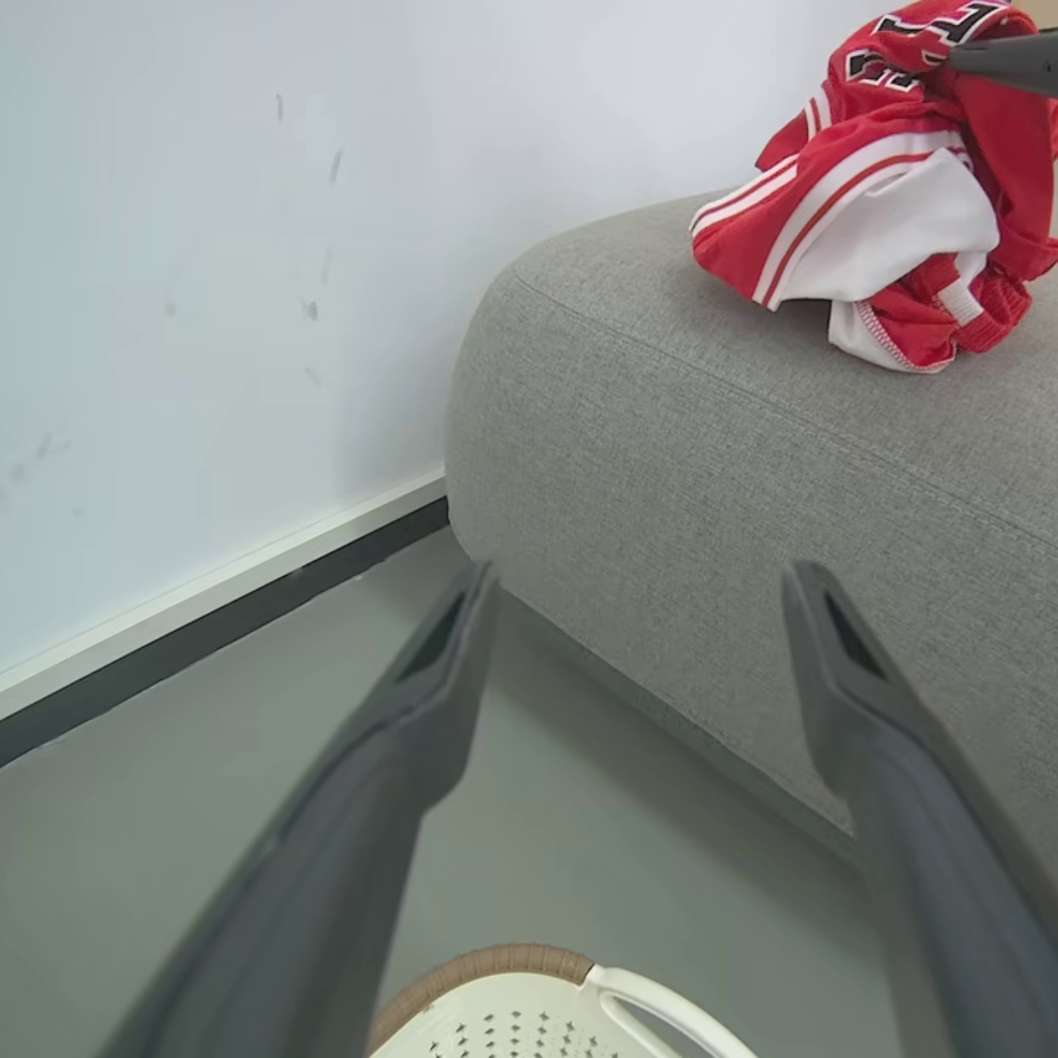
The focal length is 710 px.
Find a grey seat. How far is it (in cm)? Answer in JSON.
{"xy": [942, 513], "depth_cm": 33.5}
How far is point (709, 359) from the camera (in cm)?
38.4
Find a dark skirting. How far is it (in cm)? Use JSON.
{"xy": [62, 707], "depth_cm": 47.1}
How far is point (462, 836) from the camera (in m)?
0.490
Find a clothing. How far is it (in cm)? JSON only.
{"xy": [885, 222], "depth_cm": 32.9}
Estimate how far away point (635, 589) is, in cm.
43.8
